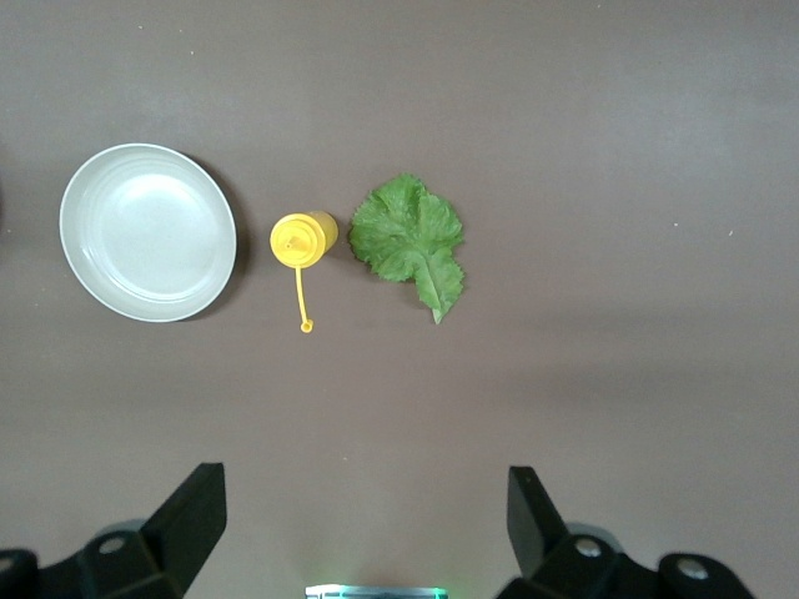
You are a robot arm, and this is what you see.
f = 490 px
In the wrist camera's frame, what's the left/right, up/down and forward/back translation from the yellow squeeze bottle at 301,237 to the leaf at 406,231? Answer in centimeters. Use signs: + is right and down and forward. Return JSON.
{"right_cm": 8.9, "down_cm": -2.5, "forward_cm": 13.5}
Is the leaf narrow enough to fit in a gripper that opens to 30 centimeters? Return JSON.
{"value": true}
